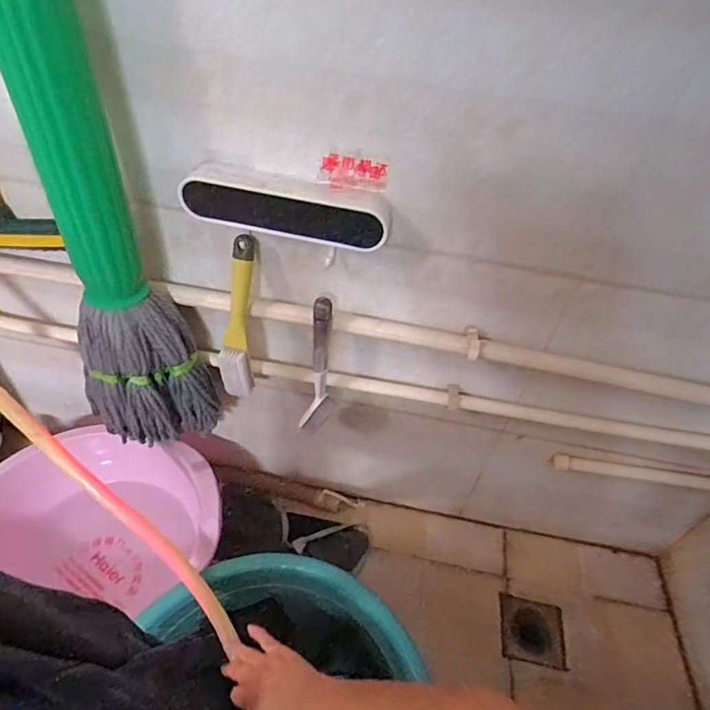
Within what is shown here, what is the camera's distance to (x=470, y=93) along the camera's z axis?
44.0cm

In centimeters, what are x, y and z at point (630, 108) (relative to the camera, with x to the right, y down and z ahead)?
(25.8, -23.1, 44.8)

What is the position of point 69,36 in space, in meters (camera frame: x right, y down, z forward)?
(-0.241, -0.269, 0.404)

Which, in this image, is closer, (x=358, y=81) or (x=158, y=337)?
(x=358, y=81)

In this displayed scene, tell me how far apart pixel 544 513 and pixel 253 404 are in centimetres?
58.8

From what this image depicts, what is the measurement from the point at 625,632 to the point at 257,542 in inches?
27.36

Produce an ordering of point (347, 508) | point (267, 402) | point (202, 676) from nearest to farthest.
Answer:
point (202, 676) → point (267, 402) → point (347, 508)

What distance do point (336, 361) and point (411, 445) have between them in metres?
0.220

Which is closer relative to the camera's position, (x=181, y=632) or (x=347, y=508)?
(x=181, y=632)

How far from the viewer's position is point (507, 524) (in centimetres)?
94.7

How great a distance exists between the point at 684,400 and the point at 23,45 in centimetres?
80.7

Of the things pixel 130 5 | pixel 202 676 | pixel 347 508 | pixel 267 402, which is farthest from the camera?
pixel 347 508

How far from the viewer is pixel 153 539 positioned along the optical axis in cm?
66.2

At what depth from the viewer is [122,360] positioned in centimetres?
59.9

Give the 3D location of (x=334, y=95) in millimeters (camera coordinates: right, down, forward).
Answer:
(-19, -250, 461)

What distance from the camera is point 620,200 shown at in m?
0.483

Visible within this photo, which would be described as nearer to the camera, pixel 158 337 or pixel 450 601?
pixel 158 337

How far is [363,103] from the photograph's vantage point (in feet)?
1.522

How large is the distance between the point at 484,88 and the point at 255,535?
80.1cm

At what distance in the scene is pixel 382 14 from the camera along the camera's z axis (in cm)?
40.9

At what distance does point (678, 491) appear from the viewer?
31.27 inches

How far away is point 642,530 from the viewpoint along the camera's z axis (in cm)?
89.3

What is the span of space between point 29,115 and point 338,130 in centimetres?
28.0
